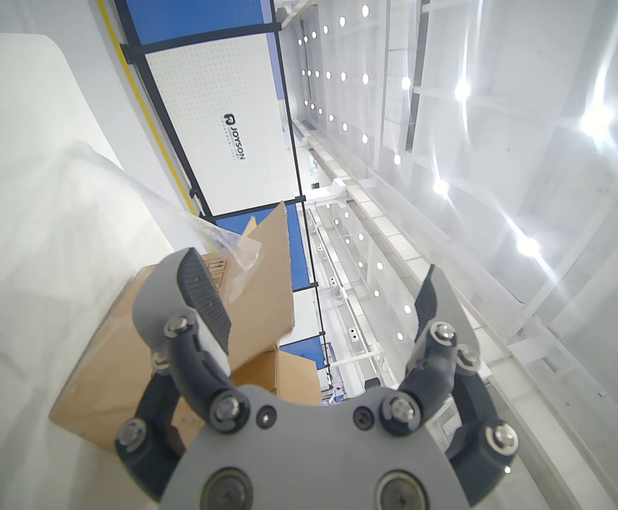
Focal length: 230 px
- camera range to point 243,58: 5.6 ft
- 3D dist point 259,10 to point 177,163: 4.5 ft
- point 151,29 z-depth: 4.9 ft
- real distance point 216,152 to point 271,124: 1.9 ft
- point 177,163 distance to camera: 6.9 ft
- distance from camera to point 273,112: 6.6 ft
